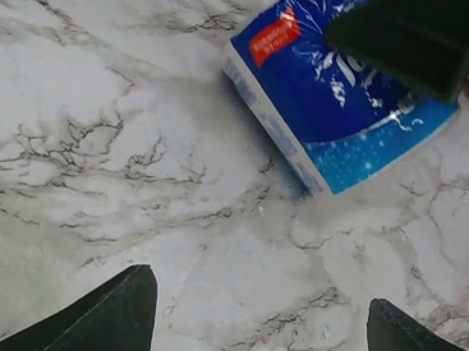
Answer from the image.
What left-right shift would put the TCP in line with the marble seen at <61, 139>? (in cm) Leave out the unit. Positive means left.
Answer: 10.8
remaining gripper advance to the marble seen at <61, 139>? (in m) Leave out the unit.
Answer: 0.133
